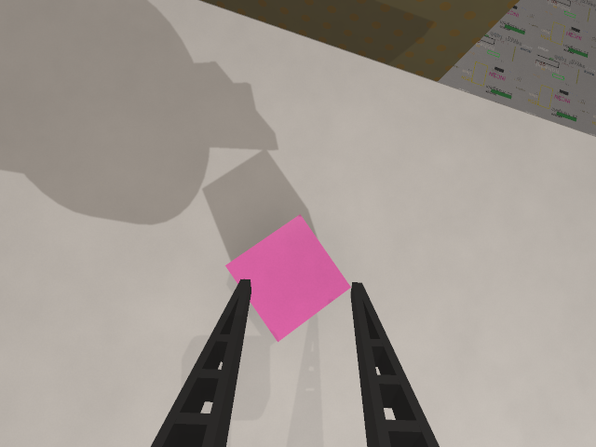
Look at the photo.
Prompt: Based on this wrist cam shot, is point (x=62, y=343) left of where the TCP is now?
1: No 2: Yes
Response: 2

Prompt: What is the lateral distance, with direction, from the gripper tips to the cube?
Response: Left 0.7cm.

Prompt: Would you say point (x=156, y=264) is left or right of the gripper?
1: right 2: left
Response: 2

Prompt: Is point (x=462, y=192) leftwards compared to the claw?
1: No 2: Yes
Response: 1

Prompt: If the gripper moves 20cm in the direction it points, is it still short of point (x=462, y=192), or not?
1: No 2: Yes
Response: 1

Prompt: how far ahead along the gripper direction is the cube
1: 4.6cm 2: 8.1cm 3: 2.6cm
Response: 3

